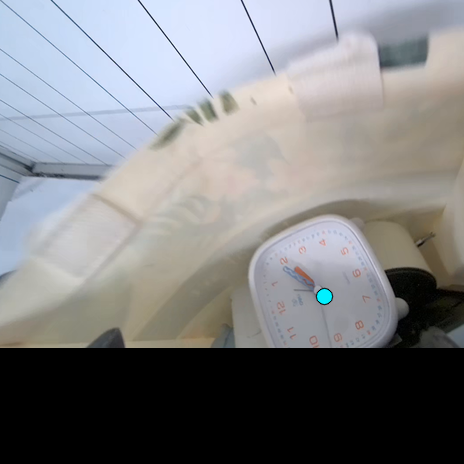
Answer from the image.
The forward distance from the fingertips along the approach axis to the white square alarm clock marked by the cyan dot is 70 mm.
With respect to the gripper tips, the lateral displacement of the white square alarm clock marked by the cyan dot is 29 mm right.
